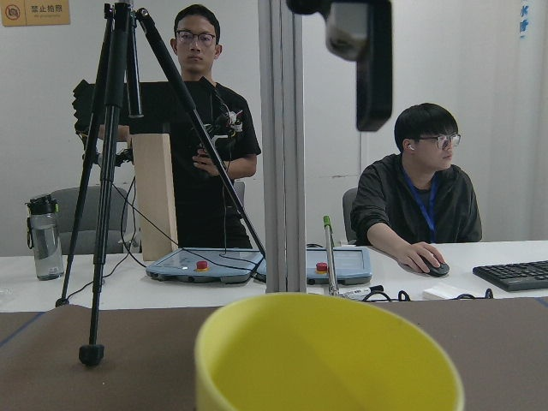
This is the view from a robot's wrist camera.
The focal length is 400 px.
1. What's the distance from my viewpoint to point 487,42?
96.1 inches from the camera.
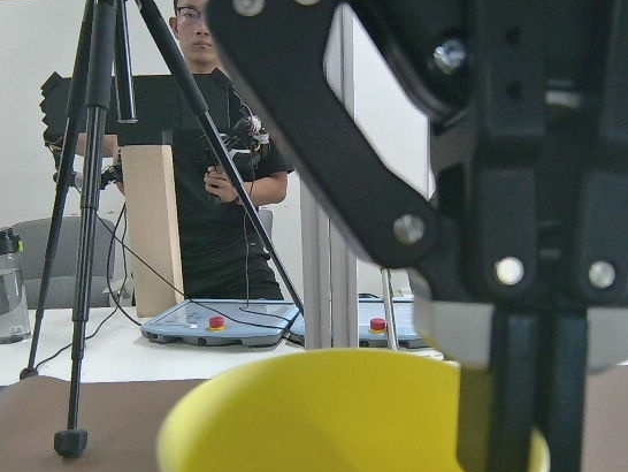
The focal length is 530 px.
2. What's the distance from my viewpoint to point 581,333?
4.8 inches from the camera.
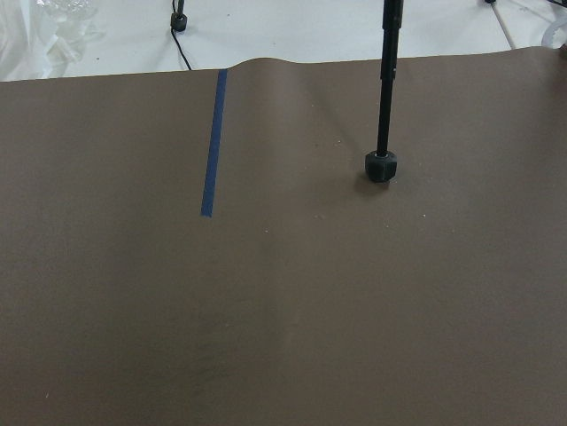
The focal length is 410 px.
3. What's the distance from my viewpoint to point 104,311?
12.5 inches from the camera.
